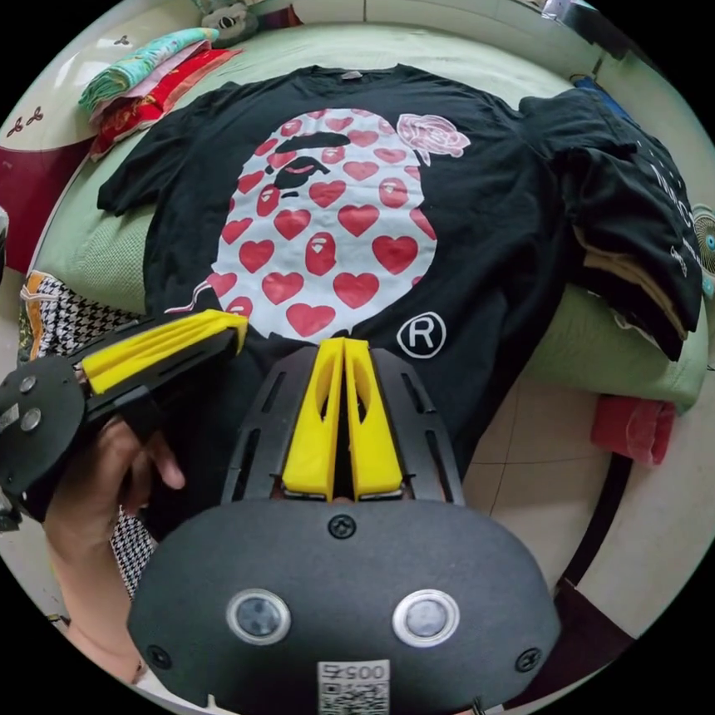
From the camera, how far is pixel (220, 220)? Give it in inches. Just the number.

8.9

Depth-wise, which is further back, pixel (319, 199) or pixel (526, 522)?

pixel (526, 522)

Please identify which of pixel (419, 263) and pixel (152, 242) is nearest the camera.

pixel (419, 263)

